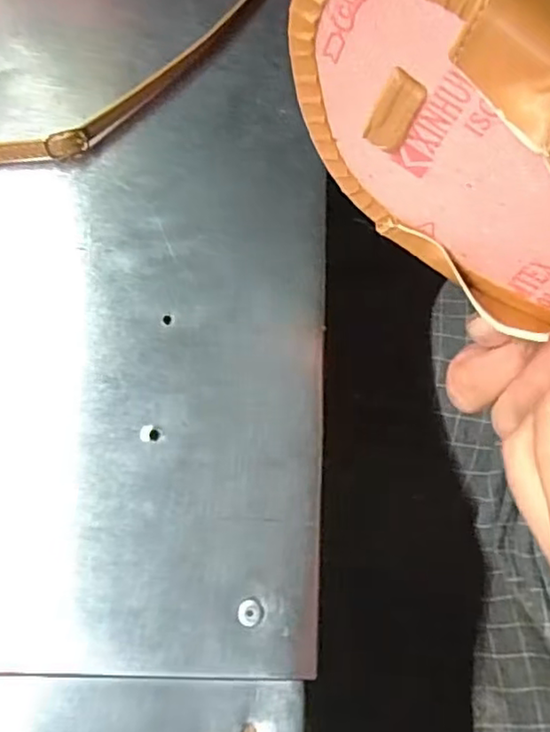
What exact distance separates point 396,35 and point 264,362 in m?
0.132

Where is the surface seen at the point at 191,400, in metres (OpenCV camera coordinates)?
(-0.031, 0.012, 0.246)

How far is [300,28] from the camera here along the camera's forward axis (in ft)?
0.556

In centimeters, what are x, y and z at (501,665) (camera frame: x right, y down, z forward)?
(11.4, 14.8, 33.4)

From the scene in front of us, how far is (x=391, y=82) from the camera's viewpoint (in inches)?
6.61

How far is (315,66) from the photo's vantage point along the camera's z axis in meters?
0.177

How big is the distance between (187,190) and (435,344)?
16.8cm

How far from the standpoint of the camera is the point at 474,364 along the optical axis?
23.4 cm

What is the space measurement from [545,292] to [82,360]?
0.172 metres

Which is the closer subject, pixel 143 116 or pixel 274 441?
pixel 274 441

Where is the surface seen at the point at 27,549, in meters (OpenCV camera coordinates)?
(-0.083, 0.060, 0.230)

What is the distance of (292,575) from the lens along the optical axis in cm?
22.5

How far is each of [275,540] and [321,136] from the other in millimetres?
137

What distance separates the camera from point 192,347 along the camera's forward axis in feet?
0.833

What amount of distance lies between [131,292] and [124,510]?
0.280ft

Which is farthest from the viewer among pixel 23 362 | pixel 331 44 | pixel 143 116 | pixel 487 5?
pixel 143 116

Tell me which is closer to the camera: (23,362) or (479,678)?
(23,362)

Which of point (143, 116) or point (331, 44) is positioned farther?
point (143, 116)

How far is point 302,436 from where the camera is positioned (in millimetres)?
242

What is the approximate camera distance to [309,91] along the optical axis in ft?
0.602

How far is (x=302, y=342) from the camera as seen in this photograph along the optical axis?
0.835ft

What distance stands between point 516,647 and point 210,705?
0.195 meters

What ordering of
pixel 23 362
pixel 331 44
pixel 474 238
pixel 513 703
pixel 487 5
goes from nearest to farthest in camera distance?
1. pixel 487 5
2. pixel 331 44
3. pixel 474 238
4. pixel 23 362
5. pixel 513 703
